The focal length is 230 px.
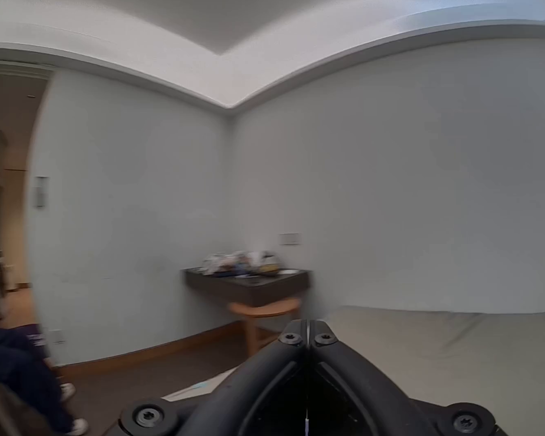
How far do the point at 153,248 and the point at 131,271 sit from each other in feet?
0.914

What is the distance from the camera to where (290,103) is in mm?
1918

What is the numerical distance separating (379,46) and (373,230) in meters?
1.339

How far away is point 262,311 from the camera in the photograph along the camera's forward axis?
129.0 cm

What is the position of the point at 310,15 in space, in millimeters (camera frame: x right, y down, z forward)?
(218, -1564, 1334)

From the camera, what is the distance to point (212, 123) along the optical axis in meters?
2.314

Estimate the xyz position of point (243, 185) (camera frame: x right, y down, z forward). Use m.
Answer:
(-0.291, -0.318, 2.292)

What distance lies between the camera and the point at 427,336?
0.870 meters

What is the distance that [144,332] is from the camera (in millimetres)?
1642

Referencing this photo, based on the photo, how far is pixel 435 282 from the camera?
3.734 ft

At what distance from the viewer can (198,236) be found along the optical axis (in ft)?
6.991

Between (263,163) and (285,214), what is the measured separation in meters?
0.535

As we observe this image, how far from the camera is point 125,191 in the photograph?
1.668 meters

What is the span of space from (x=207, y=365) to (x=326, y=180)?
5.707 ft

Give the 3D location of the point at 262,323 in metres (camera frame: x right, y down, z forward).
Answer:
(-0.119, 1.016, 2.105)

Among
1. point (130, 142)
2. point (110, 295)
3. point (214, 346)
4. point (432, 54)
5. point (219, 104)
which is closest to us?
point (432, 54)

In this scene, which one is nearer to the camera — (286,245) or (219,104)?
(286,245)

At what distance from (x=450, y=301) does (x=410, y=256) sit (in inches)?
15.64

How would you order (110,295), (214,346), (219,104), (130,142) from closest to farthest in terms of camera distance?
1. (110,295)
2. (130,142)
3. (214,346)
4. (219,104)

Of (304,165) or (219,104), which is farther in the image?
(219,104)

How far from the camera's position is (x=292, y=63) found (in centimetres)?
180.6

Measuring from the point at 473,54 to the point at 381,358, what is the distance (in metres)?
1.950
